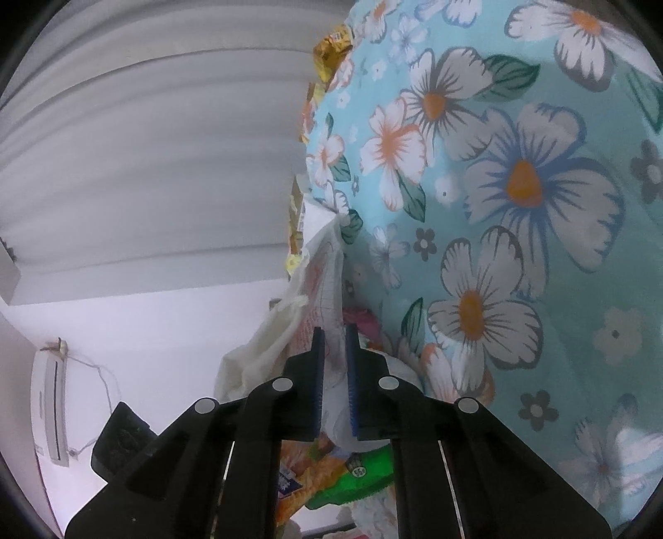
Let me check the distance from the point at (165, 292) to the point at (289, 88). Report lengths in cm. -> It comes to 100.5 centimeters.
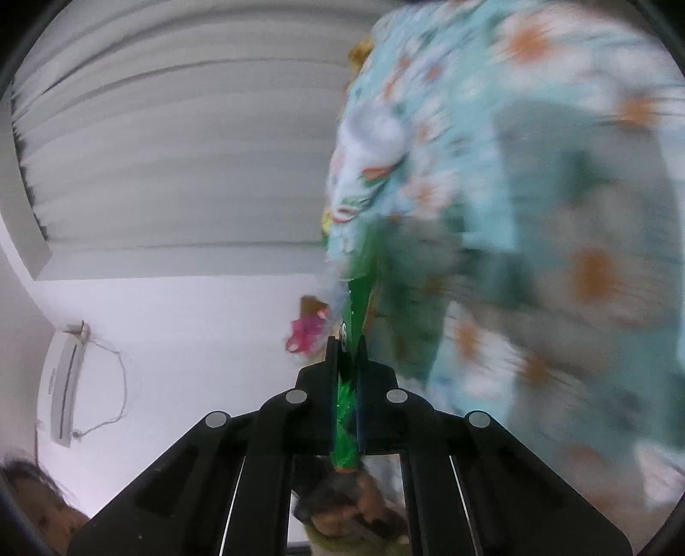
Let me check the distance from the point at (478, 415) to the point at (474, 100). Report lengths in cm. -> It comes to 17.2 centimeters.
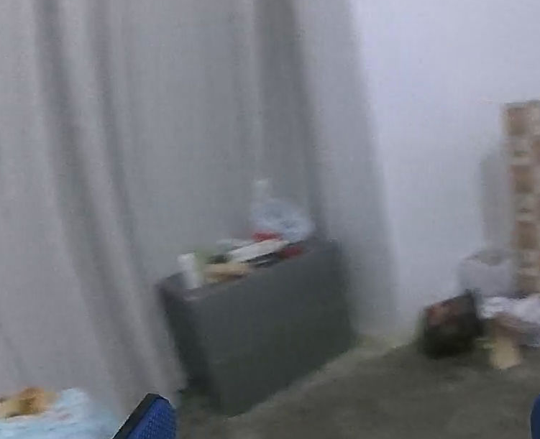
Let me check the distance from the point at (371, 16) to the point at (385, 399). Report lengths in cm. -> It comes to 122.3 centimeters.
